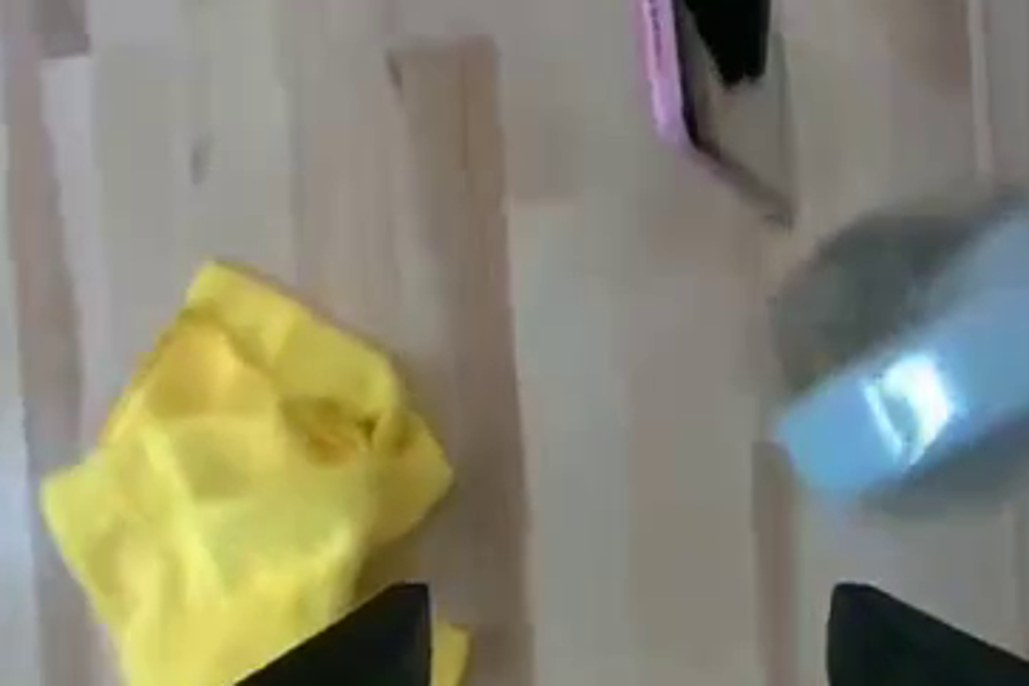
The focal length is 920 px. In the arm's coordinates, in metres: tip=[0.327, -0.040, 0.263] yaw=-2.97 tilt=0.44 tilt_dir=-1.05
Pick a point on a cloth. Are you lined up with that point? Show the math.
Cloth: at (245, 497)
Where the gripper would land: (681, 551)
Gap right in the image ≈ -0.165 m
Gap up in the image ≈ 0.022 m
Image right, in the arm's axes = (cos(yaw), sin(yaw)) = (cos(-2.97), sin(-2.97)) = (-0.985, -0.171)
Image up, in the arm's axes = (-sin(yaw), cos(yaw)) = (0.171, -0.985)
Move = gap right × image right + gap up × image up = -0.165 × (-0.985, -0.171) + 0.022 × (0.171, -0.985) = (0.166, 0.007) m
Target = tip + move = (0.327, -0.040) + (0.166, 0.007) = (0.493, -0.033) m
Length of the move = √(0.166² + 0.007²) = 0.166 m
Lined up (within 0.02 m)? 0.166 ≥ 0.02, so no
